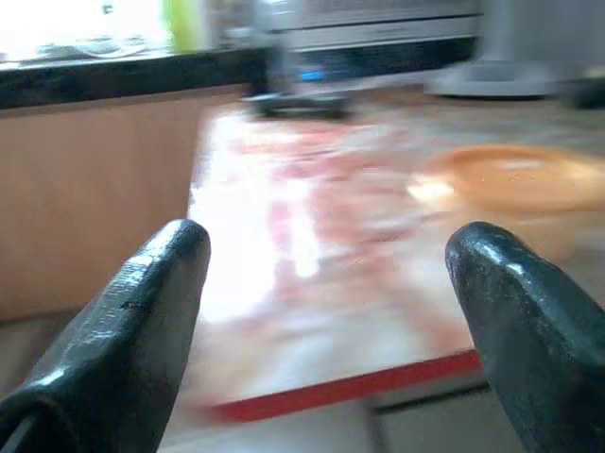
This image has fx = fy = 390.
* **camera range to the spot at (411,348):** 7.8 inches.
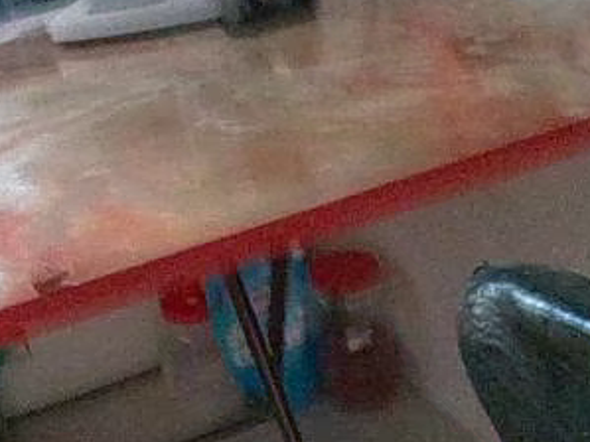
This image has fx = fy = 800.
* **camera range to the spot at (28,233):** 16.5 inches.
